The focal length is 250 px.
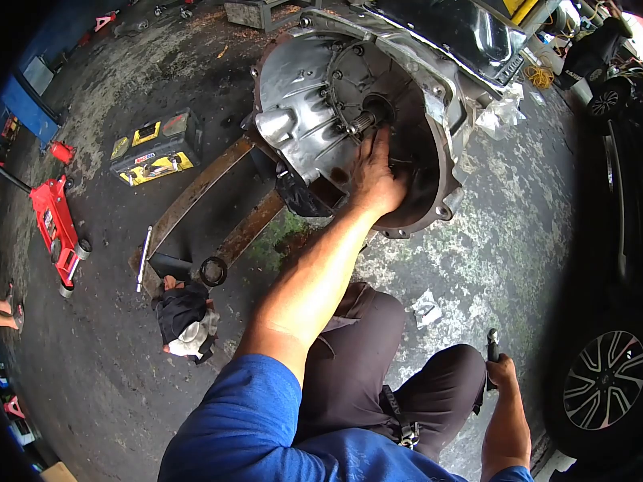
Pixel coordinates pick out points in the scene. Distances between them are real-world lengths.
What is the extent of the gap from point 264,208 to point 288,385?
362mm

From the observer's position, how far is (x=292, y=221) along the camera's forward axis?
0.796m

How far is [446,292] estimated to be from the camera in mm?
775

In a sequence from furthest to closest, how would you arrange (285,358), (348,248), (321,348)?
(321,348), (348,248), (285,358)

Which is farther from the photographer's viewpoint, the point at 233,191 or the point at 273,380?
the point at 233,191

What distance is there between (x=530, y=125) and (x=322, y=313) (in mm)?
1743

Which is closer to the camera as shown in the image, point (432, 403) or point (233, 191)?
point (432, 403)

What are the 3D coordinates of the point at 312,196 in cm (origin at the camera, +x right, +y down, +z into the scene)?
(-2.0, -9.2, 50.6)

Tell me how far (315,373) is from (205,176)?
46.7cm

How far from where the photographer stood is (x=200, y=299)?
17.76 inches

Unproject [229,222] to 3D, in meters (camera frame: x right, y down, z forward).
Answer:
(-0.307, -0.064, 0.781)

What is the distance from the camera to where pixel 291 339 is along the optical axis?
0.928ft

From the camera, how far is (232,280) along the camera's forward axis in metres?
0.748

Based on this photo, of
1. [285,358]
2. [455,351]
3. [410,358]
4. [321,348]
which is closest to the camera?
[285,358]

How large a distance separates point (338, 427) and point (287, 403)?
223mm

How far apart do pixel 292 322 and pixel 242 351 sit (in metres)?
0.073

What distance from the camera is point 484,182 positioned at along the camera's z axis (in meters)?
0.888

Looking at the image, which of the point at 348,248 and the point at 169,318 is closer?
the point at 348,248

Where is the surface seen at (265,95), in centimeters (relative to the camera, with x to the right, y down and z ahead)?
(-9.8, -24.1, 35.3)

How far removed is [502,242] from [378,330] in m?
0.806

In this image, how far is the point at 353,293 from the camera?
1.463 ft

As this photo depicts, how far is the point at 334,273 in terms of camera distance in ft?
1.079

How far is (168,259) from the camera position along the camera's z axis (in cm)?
59.7
